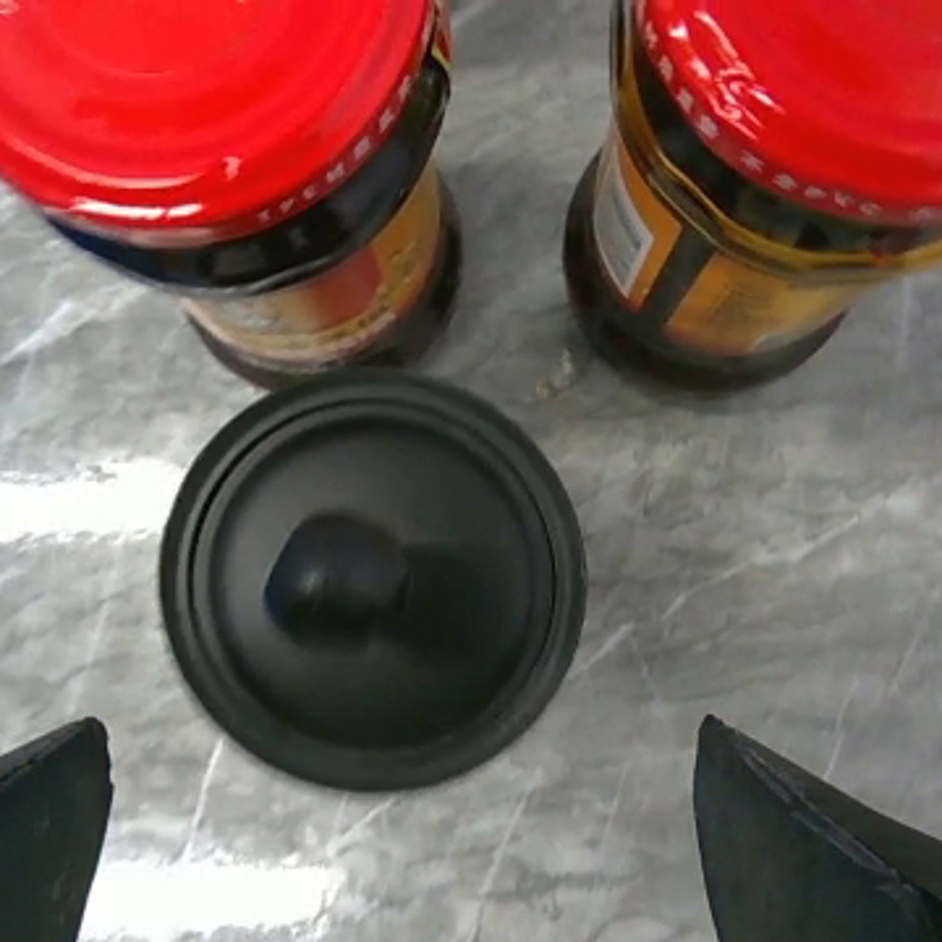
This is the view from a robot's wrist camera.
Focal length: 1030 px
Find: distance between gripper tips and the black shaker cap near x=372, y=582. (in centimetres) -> Distance is 4.8 cm.
